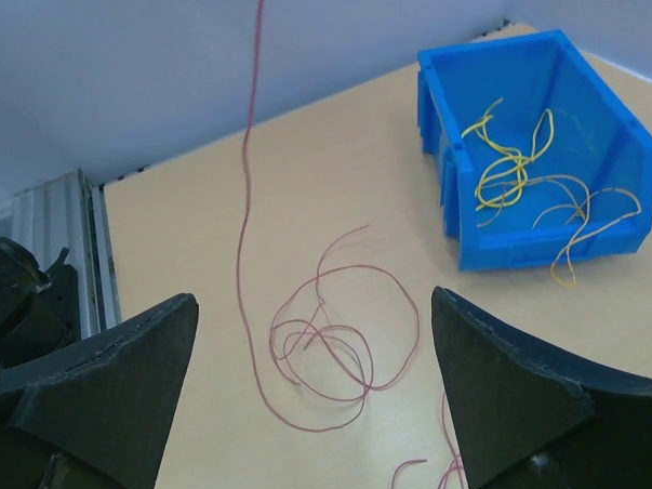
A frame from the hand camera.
- The surface at (450, 62) nearer to the lens than the surface at (131, 117)?
- Yes.
- How far off is the surface at (193, 183) from whoever took this picture?
- 55.7 cm.
- depth of the surface at (499, 456)
- 9.1 cm.
- i need the depth for the surface at (134, 76)
- 55.5 cm.
- Say whether the surface at (350, 144) is located less than 30 cm from the camera that shot this.
- No.
- distance from camera to the surface at (320, 328)?
- 39.1 cm.
